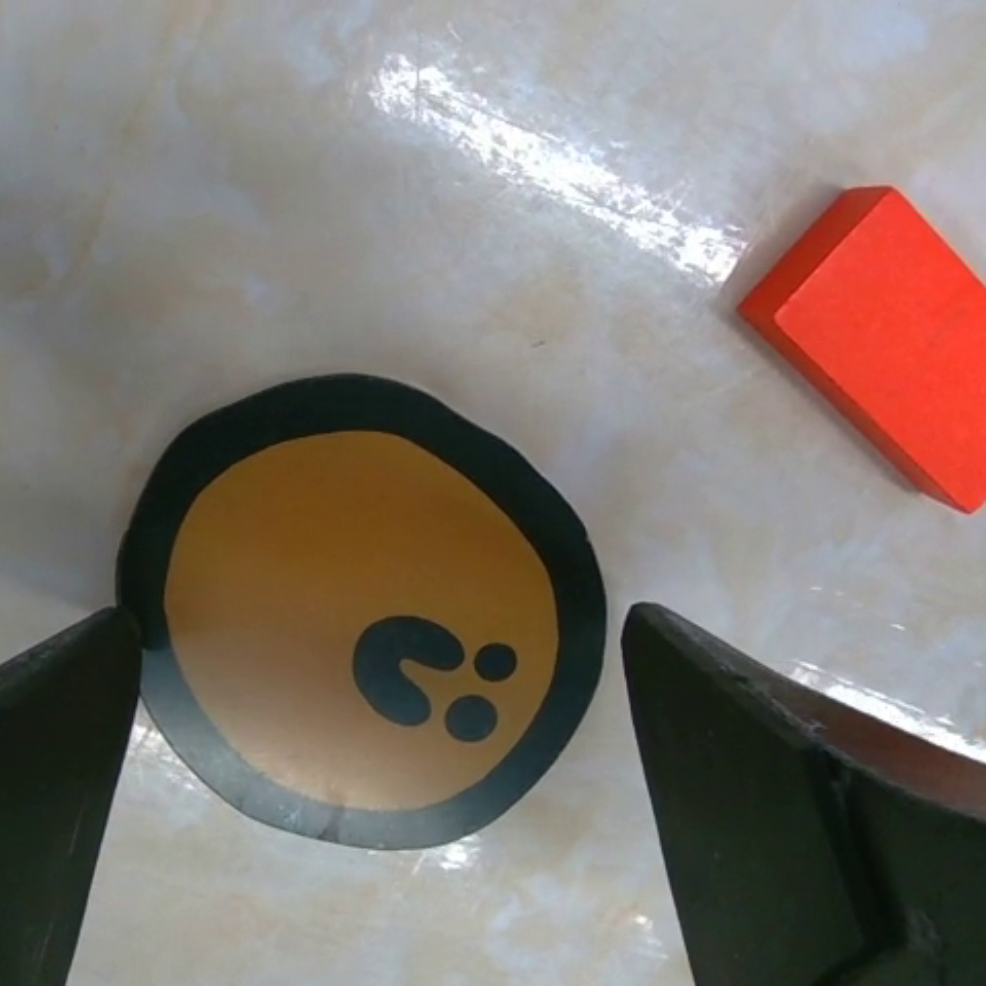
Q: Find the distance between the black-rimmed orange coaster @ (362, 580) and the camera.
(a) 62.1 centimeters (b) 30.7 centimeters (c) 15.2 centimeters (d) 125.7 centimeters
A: (c)
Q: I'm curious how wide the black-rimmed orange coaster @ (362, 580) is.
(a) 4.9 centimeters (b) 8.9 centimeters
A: (b)
